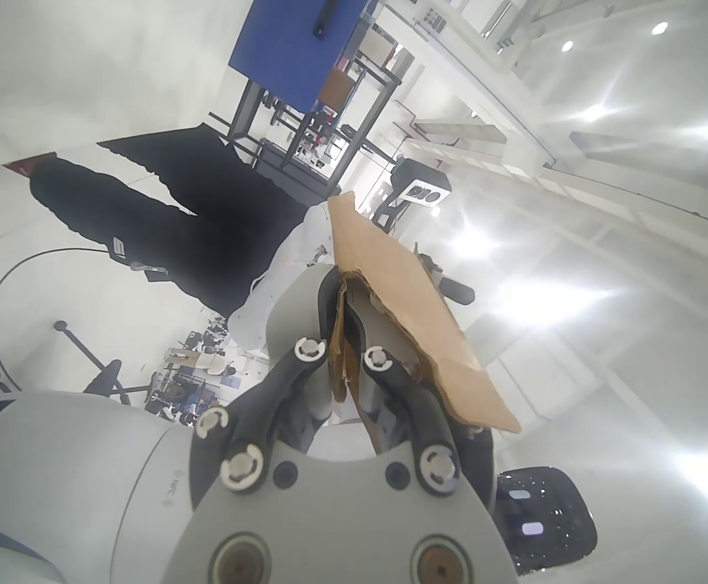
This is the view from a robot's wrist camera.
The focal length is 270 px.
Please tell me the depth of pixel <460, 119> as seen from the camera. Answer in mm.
Approximately 6311 mm
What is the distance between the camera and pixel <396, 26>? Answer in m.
Approximately 4.635 m
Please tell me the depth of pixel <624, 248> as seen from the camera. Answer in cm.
Approximately 410.7 cm
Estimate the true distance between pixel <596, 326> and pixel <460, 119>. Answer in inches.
Approximately 213.8 in
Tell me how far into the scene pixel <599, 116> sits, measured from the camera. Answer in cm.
Approximately 431.5 cm
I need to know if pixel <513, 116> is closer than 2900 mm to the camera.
Nope
